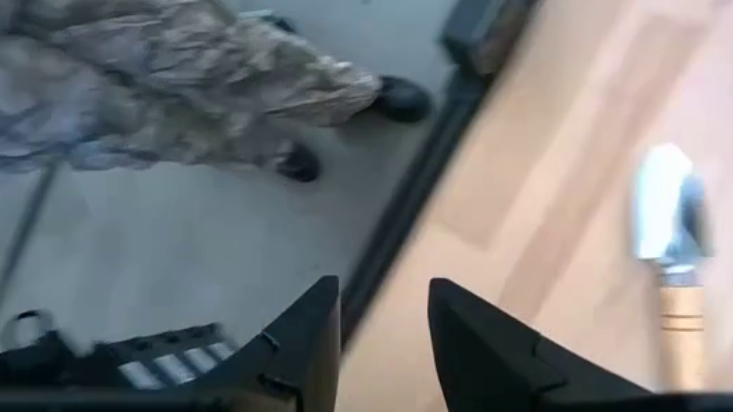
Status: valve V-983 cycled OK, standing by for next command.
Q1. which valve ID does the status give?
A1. V-983

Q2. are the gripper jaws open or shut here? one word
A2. Open

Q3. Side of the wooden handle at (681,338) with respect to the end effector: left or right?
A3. Right.

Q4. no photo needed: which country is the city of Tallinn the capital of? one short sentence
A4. Tallinn is the capital of Estonia.

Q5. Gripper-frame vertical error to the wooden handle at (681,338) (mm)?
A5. Down 95 millimeters.

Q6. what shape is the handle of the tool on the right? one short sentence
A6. It's straight and roughly cylindrical.

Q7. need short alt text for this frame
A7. Blurry gripper view over a wooden surface

